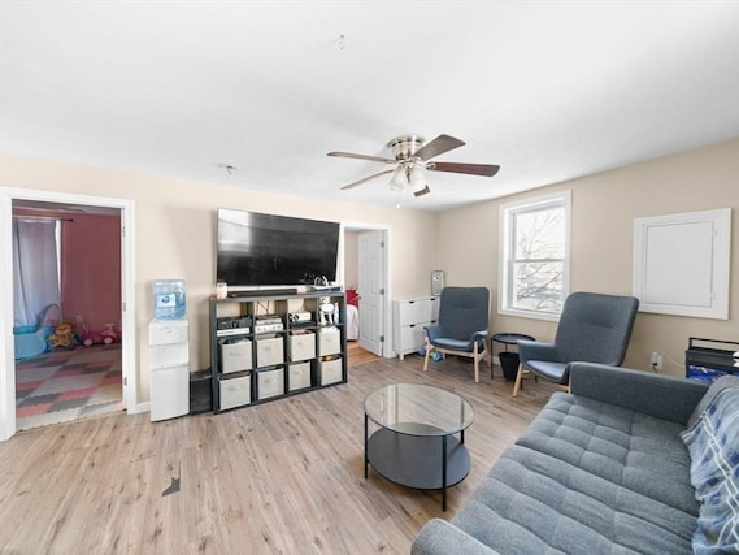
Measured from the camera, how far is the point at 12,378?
7.47ft

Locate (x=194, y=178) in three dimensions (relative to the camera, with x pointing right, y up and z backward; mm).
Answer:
(-1789, 1007, -2884)

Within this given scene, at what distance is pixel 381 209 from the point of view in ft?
14.2

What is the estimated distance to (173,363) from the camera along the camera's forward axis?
261 centimetres

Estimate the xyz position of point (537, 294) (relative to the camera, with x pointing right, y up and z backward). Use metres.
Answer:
(2.15, -0.21, -3.79)

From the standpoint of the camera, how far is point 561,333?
123 inches

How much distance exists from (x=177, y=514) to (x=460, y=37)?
9.12 ft

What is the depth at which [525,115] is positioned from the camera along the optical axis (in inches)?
72.4

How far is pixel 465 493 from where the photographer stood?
178 cm

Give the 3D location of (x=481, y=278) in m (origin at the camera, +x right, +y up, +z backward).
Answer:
(1.62, -0.01, -4.28)

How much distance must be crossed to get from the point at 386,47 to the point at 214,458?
8.98 ft

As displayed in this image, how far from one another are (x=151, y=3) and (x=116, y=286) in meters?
5.52

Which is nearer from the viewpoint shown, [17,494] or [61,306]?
[17,494]

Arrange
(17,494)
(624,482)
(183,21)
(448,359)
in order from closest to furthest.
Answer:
1. (183,21)
2. (624,482)
3. (17,494)
4. (448,359)

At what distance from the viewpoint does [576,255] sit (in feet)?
10.8

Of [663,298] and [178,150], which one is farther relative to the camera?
[663,298]

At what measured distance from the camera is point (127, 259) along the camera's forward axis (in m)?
2.63

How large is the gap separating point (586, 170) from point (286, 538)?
3.83m

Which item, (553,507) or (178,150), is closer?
(553,507)

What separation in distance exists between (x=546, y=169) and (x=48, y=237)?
279 inches

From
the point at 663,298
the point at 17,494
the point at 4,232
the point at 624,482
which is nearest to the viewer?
the point at 624,482

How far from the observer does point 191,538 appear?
1451 millimetres

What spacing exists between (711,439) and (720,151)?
2410 mm
